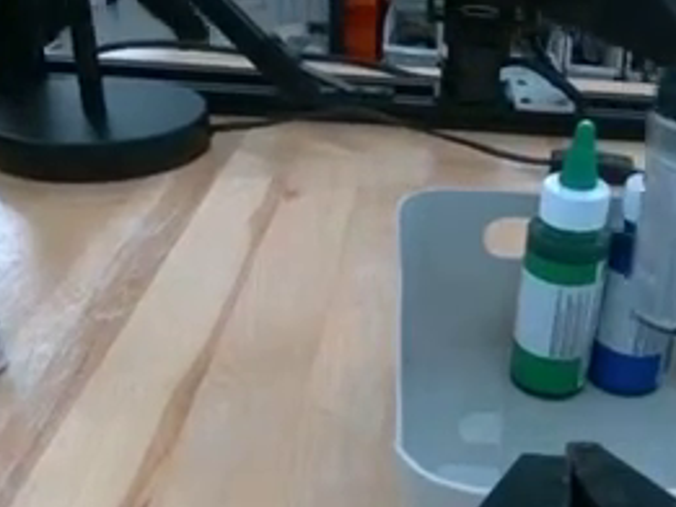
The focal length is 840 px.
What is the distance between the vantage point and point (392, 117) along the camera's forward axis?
682mm

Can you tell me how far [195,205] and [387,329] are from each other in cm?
18.5

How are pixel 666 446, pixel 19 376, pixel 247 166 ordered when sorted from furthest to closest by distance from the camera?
pixel 247 166 > pixel 19 376 > pixel 666 446

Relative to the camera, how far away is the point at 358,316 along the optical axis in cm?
42.8

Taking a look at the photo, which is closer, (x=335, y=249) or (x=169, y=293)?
(x=169, y=293)

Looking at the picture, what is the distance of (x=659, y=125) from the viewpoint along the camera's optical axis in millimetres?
230

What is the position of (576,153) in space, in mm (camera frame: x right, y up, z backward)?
(91, 38, -316)

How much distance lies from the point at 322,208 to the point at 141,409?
0.714 ft

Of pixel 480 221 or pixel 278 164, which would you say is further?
pixel 278 164

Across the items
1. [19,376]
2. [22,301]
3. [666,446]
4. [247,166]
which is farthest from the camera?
[247,166]

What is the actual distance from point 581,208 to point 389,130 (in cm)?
37.8

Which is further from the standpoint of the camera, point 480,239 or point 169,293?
point 169,293

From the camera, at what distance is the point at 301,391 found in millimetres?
372

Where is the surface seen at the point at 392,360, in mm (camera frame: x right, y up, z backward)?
(26, -50, -394)

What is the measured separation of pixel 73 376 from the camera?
38.7cm

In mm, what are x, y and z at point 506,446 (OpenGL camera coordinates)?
(68, -78, -330)

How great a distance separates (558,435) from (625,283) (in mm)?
69

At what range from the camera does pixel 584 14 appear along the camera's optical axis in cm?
23.8

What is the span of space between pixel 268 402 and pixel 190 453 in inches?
1.70

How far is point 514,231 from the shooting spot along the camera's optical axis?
0.379m

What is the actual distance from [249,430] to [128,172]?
0.938ft

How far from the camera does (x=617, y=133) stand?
669 millimetres

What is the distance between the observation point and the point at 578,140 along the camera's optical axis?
1.037 ft
